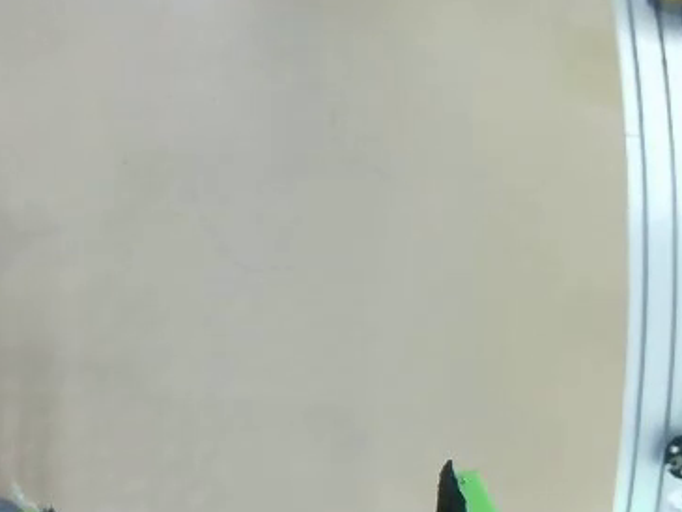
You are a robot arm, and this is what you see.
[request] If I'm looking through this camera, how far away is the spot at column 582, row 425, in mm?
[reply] 330 mm
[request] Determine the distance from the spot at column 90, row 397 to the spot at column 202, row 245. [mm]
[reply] 88 mm
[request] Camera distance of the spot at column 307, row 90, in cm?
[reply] 31.8 cm
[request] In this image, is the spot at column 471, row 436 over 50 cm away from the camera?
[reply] no
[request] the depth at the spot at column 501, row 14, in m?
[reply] 0.336 m
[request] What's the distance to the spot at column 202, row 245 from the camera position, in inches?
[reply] 12.1 in
